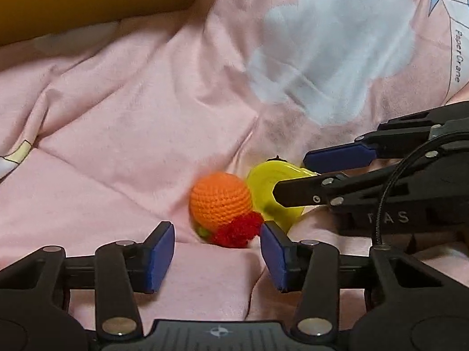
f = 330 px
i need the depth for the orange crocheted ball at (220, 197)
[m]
0.205
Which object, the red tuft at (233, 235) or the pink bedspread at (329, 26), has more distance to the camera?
pink bedspread
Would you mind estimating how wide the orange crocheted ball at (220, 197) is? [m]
0.040
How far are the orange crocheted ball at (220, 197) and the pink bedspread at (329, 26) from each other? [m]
0.159
